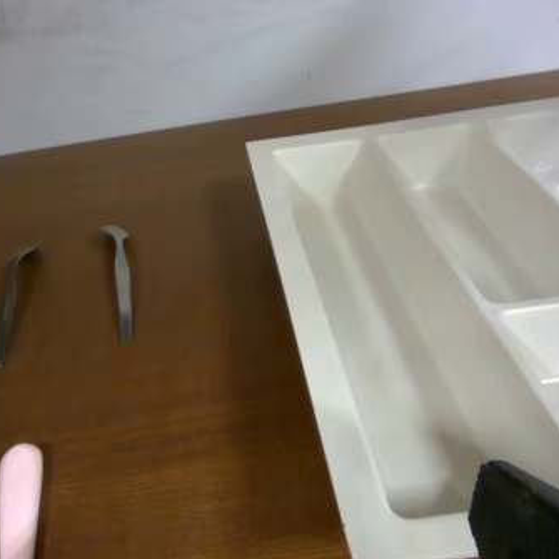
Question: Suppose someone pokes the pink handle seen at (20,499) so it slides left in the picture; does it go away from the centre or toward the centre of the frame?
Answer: away from the centre

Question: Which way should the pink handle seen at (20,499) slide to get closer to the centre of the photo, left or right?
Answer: right

